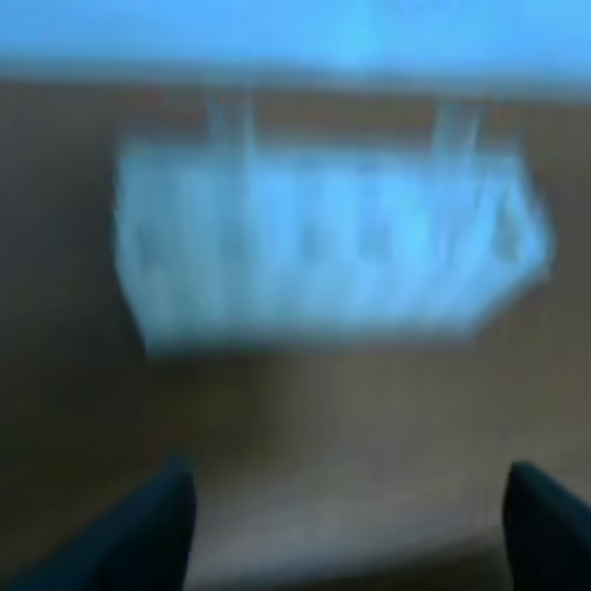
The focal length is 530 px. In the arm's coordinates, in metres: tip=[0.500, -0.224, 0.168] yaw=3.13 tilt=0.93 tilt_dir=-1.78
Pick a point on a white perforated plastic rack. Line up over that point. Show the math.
White perforated plastic rack: pixel (296, 240)
Spot straight below the gripper: (270, 520)
Offset right in the picture ≈ -0.006 m, after correcting for the viewing angle (in raw pixels, the point is right of the landing spot)
Offset up in the picture ≈ 0.106 m
Picture right, in the arm's axes = (cos(yaw), sin(yaw)) = (cos(3.13), sin(3.13)) = (-1.000, 0.012)
Picture up, in the arm's axes = (-sin(yaw), cos(yaw)) = (-0.012, -1.000)
Move = offset right × picture right + offset up × picture up = -0.006 × (-1.000, 0.012) + 0.106 × (-0.012, -1.000) = (0.005, -0.106) m
Goal = tip + move = (0.500, -0.224) + (0.005, -0.106) = (0.505, -0.330) m
Length of the move = √(0.005² + (-0.106)²) = 0.106 m
Lined up already (within 0.02 m)? 0.106 ≥ 0.02, so no
